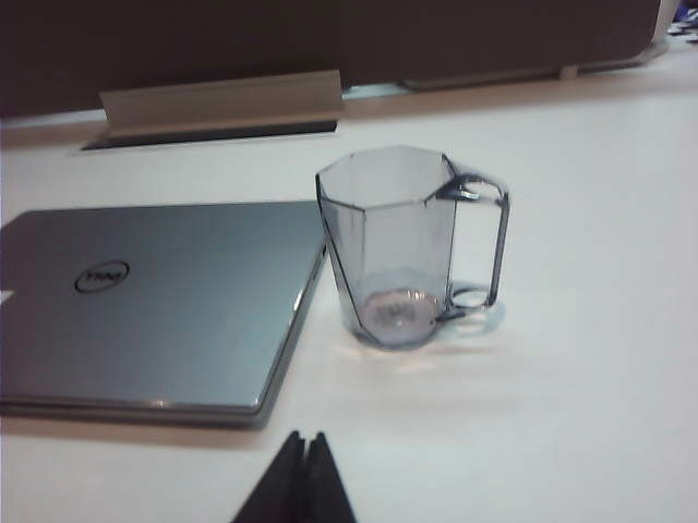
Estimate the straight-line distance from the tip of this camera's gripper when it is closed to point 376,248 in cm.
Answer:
17.2

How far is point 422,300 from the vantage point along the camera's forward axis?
289 millimetres

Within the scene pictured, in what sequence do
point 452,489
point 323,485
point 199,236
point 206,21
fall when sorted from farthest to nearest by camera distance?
point 206,21 > point 199,236 > point 452,489 > point 323,485

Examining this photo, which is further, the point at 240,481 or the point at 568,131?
the point at 568,131

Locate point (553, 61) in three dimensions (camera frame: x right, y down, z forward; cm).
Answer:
(27.8, -27.9, 70.0)

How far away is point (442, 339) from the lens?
0.310 metres

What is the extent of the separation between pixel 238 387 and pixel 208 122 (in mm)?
576

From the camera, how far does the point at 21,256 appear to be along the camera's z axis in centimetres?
42.5

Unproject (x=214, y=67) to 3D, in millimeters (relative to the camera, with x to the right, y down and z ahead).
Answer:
(-212, -290, 748)

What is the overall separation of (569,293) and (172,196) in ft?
1.357

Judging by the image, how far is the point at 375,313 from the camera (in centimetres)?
29.1

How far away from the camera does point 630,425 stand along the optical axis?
0.805 feet

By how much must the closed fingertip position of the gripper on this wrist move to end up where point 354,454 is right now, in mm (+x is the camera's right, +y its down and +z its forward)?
(9, 61, 154)

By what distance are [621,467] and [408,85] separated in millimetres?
642

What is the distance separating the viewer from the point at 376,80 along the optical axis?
0.736m

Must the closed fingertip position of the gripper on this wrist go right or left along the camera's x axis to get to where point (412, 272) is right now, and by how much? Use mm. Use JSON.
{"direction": "right", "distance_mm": 41}

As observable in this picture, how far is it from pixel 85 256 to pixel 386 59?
19.56 inches

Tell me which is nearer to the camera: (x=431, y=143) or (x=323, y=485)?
(x=323, y=485)

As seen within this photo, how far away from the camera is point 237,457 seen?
0.258 meters

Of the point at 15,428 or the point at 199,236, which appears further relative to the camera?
the point at 199,236

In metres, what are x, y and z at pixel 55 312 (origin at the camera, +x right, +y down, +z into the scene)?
(-0.211, 0.037, 0.351)

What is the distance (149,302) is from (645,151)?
0.475 m

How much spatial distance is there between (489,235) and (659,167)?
197 mm

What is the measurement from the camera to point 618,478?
224 mm

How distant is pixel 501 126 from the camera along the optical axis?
596 millimetres

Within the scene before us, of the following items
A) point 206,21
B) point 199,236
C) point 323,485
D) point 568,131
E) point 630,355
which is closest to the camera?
point 323,485

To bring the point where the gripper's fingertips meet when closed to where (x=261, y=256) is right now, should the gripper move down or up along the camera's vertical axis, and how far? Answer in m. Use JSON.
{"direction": "up", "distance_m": 0.040}
